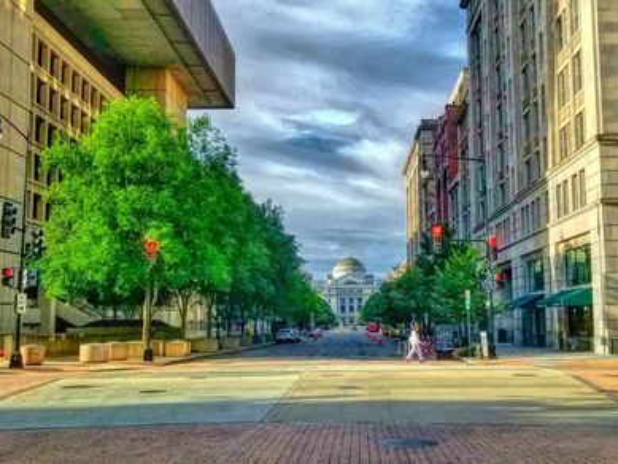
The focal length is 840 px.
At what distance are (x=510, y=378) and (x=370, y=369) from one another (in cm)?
711

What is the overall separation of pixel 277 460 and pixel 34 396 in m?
12.0

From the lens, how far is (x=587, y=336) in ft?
151

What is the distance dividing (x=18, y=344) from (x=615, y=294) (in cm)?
2841

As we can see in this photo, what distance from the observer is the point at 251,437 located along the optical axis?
1392 cm

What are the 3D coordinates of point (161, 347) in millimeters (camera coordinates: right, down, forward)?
(-8024, 6278, 46322)

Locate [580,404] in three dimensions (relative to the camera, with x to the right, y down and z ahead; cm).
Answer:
(605, 385, 1837)

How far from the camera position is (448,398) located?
19.9 metres

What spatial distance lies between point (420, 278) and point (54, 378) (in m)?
45.7

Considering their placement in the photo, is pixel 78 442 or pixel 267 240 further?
pixel 267 240

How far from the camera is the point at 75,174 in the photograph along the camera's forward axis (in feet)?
145

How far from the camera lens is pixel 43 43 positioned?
2603 inches

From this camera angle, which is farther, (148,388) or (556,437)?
(148,388)

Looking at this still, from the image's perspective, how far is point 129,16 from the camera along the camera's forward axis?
72.6 m

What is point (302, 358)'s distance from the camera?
43.4 m

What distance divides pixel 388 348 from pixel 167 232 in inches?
1126

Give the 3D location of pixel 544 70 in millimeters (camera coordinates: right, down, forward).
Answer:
(15099, -10366, 53085)

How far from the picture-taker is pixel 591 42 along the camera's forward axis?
4324 cm

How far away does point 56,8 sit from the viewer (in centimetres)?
7103

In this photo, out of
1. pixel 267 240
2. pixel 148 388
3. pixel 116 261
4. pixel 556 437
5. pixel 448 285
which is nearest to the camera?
pixel 556 437

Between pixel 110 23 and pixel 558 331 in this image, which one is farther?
pixel 110 23

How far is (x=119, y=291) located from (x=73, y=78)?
36971mm

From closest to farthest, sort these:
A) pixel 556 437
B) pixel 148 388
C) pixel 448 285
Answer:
pixel 556 437
pixel 148 388
pixel 448 285
